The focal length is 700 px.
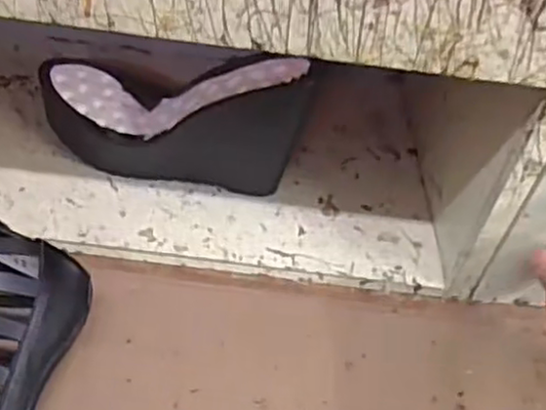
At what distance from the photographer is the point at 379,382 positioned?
534mm

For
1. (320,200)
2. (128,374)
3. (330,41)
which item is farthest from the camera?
(320,200)

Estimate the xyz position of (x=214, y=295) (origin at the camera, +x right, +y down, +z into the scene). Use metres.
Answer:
(-0.049, 0.073, 0.561)

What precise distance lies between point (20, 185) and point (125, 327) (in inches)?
6.97

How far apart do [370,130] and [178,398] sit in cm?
35.8

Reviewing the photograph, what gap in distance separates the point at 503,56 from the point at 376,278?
22.5 cm

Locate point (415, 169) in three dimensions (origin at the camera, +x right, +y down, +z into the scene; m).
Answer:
(0.136, -0.034, 0.697)

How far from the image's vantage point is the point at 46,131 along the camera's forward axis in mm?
651

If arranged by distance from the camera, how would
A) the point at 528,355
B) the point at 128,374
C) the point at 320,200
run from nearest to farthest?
the point at 128,374
the point at 528,355
the point at 320,200

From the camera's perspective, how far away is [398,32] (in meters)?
0.425

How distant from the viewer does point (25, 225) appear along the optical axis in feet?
1.886

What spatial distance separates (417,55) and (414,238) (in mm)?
234

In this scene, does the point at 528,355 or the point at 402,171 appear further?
the point at 402,171

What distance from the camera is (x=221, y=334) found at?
0.536 meters

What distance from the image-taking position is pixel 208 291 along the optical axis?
0.563 m

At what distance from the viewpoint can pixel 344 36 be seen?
42.6 centimetres

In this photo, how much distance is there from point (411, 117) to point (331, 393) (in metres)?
0.360

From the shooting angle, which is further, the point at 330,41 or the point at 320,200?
the point at 320,200

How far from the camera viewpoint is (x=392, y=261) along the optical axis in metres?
0.609

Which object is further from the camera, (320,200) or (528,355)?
(320,200)

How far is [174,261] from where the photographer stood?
22.65 inches

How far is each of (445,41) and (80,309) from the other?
0.984ft

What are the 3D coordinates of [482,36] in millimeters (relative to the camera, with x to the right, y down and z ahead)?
(120, -98, 424)
